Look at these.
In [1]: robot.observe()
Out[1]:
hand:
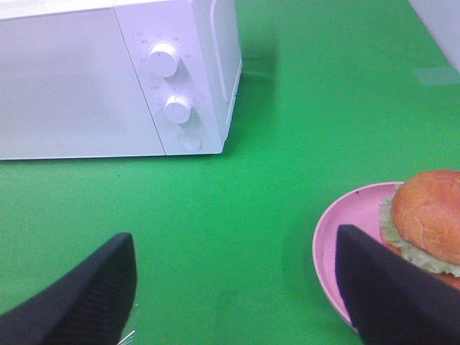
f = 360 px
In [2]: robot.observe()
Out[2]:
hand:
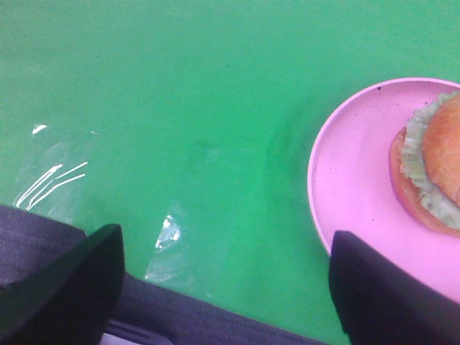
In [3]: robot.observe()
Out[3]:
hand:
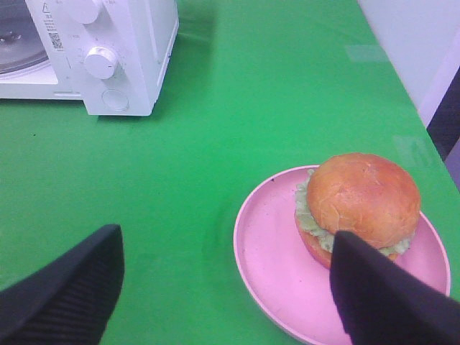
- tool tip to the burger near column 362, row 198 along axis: 153 mm
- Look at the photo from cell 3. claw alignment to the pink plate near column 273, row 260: right: 48 mm, down: 156 mm
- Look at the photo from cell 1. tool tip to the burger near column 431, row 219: 264 mm
